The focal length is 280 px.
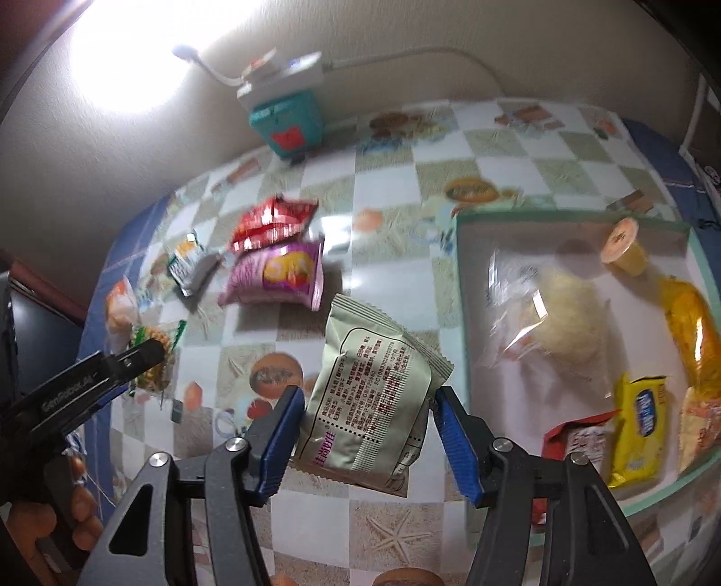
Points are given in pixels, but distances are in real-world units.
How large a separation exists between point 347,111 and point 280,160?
126 mm

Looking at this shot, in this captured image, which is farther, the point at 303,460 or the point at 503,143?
the point at 503,143

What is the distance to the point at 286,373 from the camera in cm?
21.7

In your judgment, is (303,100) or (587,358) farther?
(303,100)

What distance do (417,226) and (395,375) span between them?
0.545 feet

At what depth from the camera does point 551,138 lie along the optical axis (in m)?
0.232

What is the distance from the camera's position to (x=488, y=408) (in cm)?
16.5

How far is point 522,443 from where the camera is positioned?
150 millimetres

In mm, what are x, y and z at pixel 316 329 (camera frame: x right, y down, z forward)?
(-40, 10, 224)

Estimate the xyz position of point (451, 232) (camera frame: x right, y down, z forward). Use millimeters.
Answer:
(74, -73, 223)

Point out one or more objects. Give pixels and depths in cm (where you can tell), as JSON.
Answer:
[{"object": "red-edged wrapper", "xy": [577, 437], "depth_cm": 11.8}, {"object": "yellow packet", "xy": [641, 423]}, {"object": "long orange packet", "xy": [689, 324]}, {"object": "pale green packet", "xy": [373, 387], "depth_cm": 10.7}, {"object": "small jelly cup", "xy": [624, 246]}, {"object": "teal-rimmed tray", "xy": [464, 288], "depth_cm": 18.5}]

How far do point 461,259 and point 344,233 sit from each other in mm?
115

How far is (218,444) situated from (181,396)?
0.076m

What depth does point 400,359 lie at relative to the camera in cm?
11.2

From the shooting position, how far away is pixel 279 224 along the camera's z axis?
22.6 centimetres

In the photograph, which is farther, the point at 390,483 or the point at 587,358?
the point at 587,358

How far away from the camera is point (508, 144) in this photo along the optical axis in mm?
244

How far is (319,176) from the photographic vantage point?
0.979 ft
